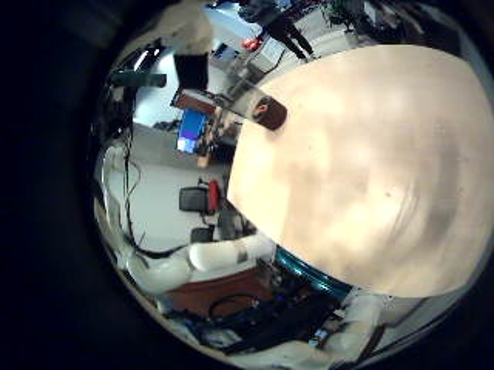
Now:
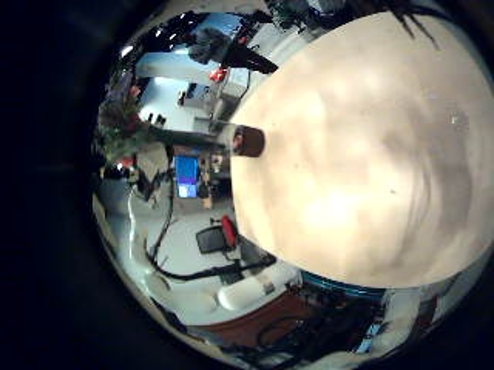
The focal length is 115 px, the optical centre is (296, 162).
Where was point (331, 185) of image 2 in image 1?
[335, 175]
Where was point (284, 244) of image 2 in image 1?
[271, 218]
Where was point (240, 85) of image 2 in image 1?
[269, 61]
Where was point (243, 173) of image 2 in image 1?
[253, 141]
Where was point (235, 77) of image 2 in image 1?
[267, 52]
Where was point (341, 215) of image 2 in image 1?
[336, 203]
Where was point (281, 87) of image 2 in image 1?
[317, 76]
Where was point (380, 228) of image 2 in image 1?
[366, 226]
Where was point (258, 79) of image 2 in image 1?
[290, 62]
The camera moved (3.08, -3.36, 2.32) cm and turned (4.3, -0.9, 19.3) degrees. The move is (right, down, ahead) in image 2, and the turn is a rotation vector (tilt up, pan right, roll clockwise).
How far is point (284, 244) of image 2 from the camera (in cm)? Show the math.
Match in image 1: (271, 218)
Lens distortion: too large to triangulate
Depth by eye ≈ 34.5 cm
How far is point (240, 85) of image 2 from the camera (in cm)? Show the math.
Match in image 1: (269, 61)
Lens distortion: too large to triangulate
Depth by eye ≈ 213.8 cm
